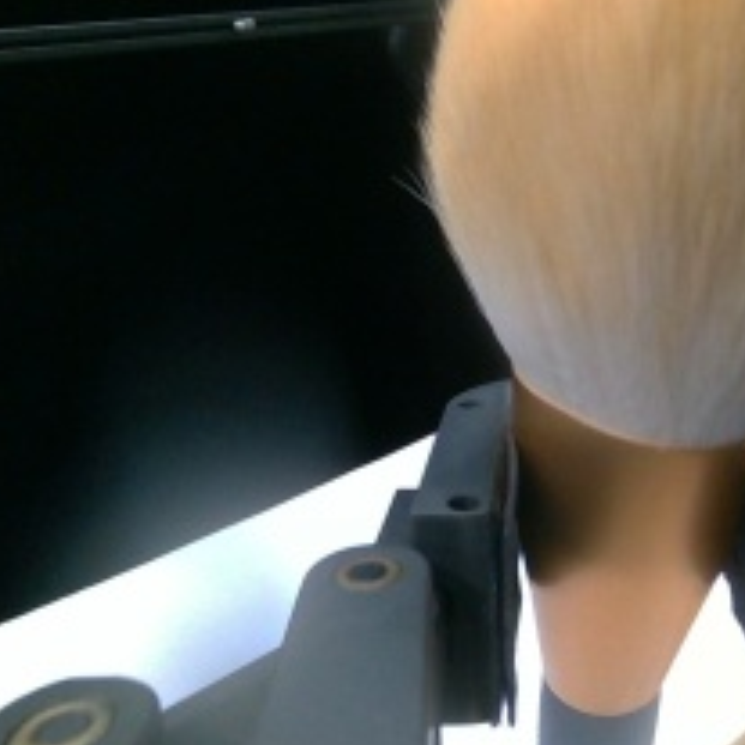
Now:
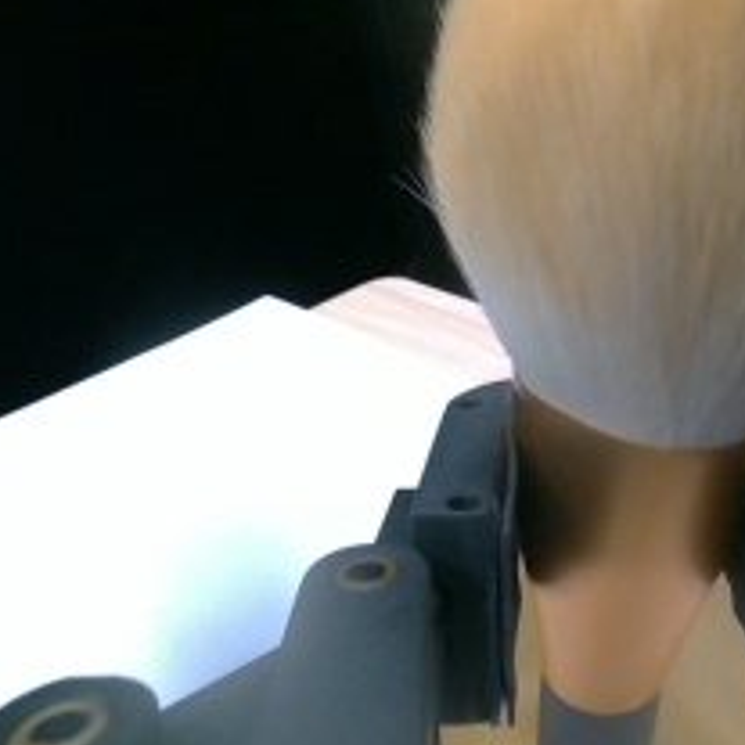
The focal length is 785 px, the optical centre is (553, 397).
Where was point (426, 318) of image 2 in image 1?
hidden
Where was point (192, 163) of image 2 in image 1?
[380, 288]
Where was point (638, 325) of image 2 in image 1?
moved
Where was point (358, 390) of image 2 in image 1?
hidden
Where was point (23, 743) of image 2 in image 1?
on the gripper
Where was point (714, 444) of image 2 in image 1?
on the gripper
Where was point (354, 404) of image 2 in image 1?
hidden
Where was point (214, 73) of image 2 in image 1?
[406, 212]
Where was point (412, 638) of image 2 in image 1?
on the gripper
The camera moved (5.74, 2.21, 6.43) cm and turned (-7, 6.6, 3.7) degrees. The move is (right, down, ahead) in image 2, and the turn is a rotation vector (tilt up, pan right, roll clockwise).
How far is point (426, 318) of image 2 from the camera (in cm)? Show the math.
Match in image 1: hidden, so can't triangulate
Depth ≈ 54.0 cm
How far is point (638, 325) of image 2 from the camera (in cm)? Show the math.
Match in image 1: it moved, so can't triangulate
Depth ≈ 6.9 cm
